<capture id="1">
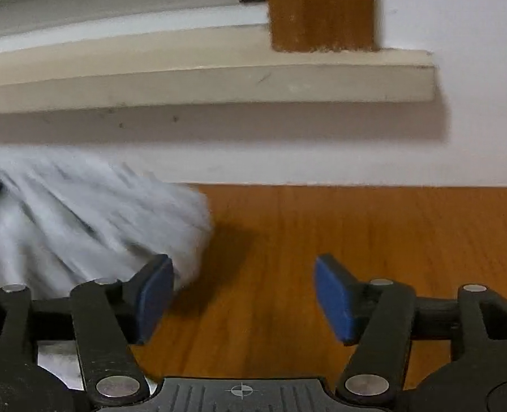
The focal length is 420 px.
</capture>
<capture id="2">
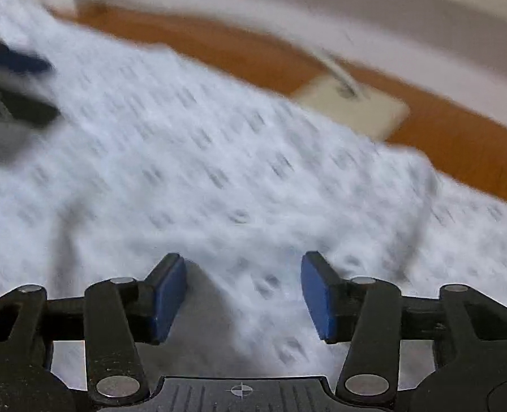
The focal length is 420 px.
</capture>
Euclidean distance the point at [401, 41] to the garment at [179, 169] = 19.8 centimetres
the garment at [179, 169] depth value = 21.6 centimetres
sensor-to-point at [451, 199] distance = 20.1 centimetres
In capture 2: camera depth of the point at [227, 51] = 33.2 centimetres
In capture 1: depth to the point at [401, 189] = 32.4 centimetres
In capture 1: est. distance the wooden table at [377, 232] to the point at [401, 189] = 5.8 centimetres
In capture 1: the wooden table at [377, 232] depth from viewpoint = 28.6 centimetres
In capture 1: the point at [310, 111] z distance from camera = 31.3 centimetres
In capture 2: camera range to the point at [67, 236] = 18.0 centimetres
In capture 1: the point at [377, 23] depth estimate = 26.0 centimetres
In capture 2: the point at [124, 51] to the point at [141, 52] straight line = 1.5 centimetres
